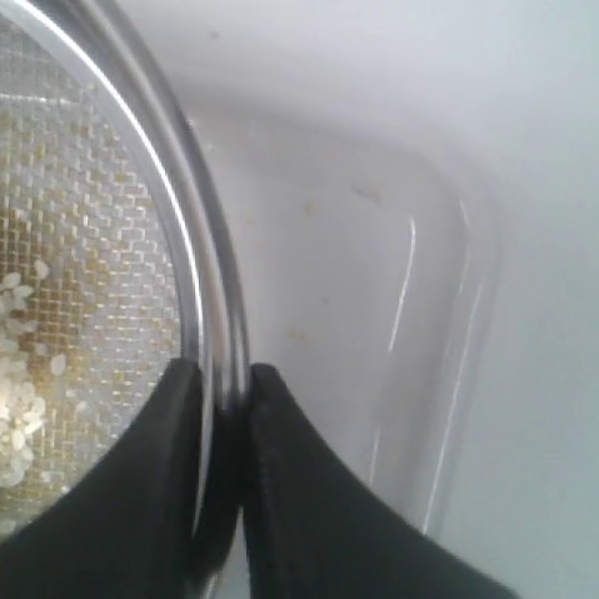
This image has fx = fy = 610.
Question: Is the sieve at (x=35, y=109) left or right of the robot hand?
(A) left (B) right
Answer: A

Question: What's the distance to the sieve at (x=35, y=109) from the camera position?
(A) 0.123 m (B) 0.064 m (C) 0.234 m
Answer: A

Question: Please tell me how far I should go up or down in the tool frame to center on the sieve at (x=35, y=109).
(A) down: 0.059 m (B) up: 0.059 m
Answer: B

